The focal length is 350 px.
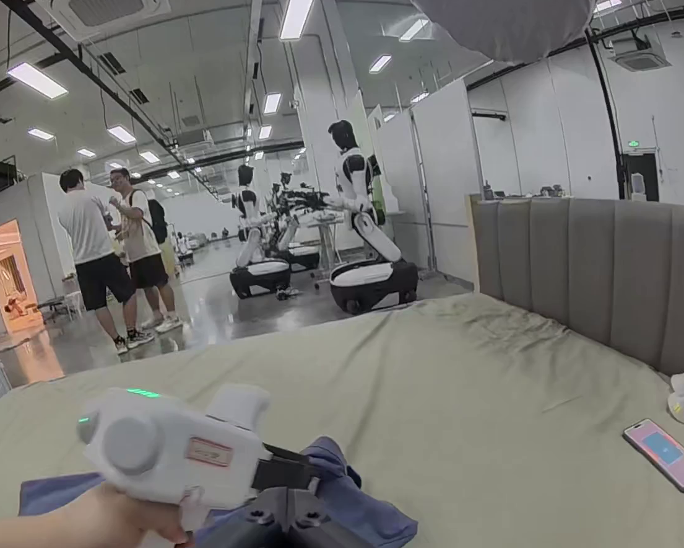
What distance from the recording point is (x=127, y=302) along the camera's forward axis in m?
2.717

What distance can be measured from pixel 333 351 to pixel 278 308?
254.3cm

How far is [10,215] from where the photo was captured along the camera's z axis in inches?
200.52

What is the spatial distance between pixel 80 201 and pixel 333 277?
229.0 centimetres

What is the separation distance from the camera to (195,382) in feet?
2.789

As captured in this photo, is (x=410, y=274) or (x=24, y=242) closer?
(x=410, y=274)

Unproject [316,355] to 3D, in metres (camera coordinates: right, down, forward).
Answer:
(-0.068, 0.222, 0.945)

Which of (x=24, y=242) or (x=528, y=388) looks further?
(x=24, y=242)

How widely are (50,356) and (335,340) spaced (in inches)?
159.00

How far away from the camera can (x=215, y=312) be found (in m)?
3.659

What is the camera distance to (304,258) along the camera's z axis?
5.247 meters

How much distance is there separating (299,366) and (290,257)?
434.4 centimetres

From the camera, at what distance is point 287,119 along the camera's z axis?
8.278 metres

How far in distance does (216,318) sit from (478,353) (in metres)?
3.048

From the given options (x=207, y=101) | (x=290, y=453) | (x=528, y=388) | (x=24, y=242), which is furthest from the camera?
(x=207, y=101)

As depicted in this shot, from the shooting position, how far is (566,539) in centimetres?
28.4

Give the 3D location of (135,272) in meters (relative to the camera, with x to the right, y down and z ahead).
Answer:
(-1.874, -0.078, 2.869)

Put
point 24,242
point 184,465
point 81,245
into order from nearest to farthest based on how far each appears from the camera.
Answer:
point 184,465 < point 81,245 < point 24,242

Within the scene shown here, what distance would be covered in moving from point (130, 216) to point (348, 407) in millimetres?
2842

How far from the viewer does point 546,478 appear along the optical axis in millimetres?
391

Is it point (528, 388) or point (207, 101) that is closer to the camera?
point (528, 388)

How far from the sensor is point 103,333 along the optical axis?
12.127ft

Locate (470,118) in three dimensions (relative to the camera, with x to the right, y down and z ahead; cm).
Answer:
(104.5, -126.4, 260.2)
